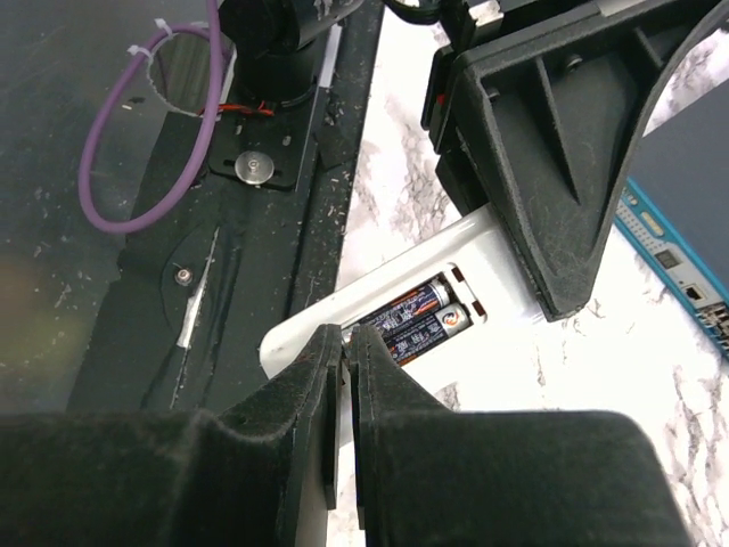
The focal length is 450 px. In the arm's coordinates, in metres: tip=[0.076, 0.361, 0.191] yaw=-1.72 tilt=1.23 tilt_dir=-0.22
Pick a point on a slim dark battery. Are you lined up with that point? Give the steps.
Slim dark battery: at (441, 325)
Spot straight below the gripper: (305, 389)
Gap right in the image ≈ 0.030 m
Gap up in the image ≈ 0.002 m
Image right, in the arm's axes = (cos(yaw), sin(yaw)) = (cos(-1.72), sin(-1.72)) = (-0.149, -0.989)
Image up, in the arm's axes = (-sin(yaw), cos(yaw)) = (0.989, -0.149)
Move = gap right · image right + gap up · image up = 0.030 · (-0.149, -0.989) + 0.002 · (0.989, -0.149) = (-0.002, -0.030) m
Goal = tip + move = (0.076, 0.361) + (-0.002, -0.030) = (0.074, 0.331) m
Length of the move = √((-0.002)² + (-0.030)²) = 0.030 m
Lined up (within 0.02 m)? 0.030 ≥ 0.02, so no
